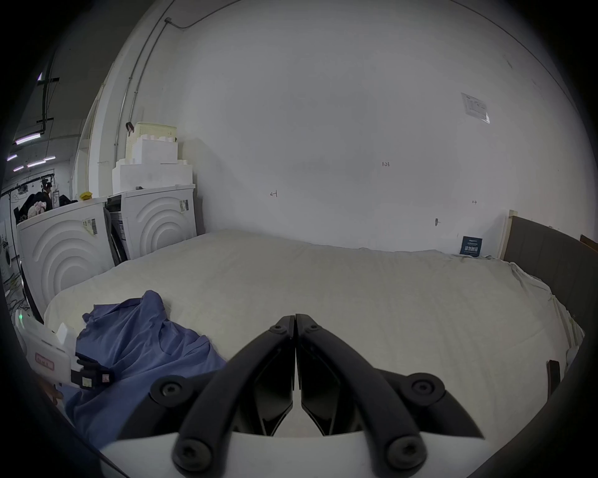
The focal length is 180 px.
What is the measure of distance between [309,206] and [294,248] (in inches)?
11.19

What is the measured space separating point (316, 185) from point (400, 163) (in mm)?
485

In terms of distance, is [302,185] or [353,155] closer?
[353,155]

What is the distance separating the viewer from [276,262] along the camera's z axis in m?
0.696

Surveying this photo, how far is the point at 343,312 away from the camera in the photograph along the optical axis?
1.340ft

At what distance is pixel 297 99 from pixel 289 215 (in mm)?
728

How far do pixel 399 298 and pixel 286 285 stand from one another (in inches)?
13.53

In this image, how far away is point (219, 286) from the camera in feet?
1.627

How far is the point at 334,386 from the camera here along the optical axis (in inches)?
2.23

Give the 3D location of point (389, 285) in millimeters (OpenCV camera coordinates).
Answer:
(298, 152, 525)

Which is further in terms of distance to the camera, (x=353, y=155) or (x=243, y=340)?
(x=353, y=155)

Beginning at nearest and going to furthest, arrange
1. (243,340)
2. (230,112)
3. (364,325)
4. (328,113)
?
(243,340) → (364,325) → (328,113) → (230,112)

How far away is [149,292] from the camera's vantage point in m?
0.335

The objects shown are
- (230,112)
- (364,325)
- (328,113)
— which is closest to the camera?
(364,325)

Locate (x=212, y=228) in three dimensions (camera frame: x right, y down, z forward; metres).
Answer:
(-0.667, -0.082, 1.266)

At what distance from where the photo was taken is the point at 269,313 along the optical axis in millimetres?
402

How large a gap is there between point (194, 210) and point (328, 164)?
3.600 feet

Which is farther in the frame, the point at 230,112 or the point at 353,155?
the point at 230,112

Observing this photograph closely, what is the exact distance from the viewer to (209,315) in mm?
372

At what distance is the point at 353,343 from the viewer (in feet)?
1.024

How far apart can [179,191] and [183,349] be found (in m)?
1.051

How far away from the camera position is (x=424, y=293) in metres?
0.458

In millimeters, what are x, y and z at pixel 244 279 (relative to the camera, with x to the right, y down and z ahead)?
(-178, 131, 546)
